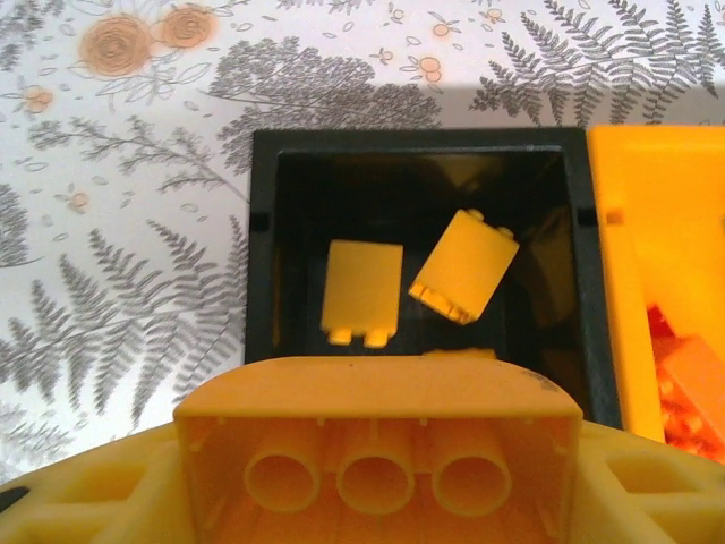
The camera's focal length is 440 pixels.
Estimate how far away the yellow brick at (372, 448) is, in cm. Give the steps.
Actual size ≈ 6.5 cm
Opposite edges: (179, 448), (577, 448)
Size in the image = 577 - 179 = 398 px
Depth = focal length * actual size / size in the image = 440 * 6.5 / 398 = 7.2 cm
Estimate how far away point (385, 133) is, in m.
0.156
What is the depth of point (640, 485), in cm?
7.0
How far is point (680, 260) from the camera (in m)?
0.224
